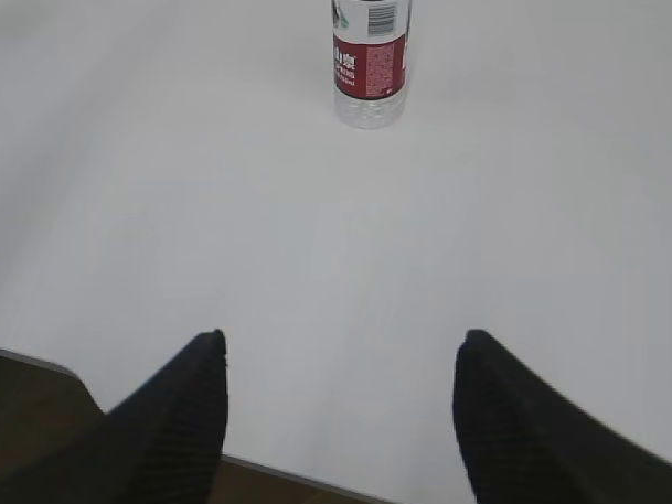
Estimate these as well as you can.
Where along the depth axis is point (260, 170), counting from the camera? 45.9 centimetres
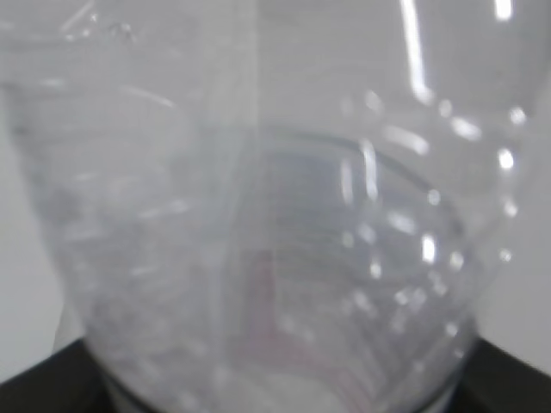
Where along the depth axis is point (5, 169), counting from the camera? 36.6 centimetres
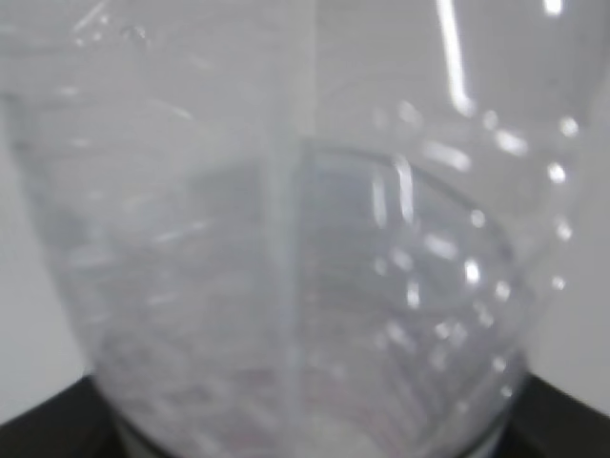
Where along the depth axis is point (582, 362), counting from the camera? 28.0 centimetres
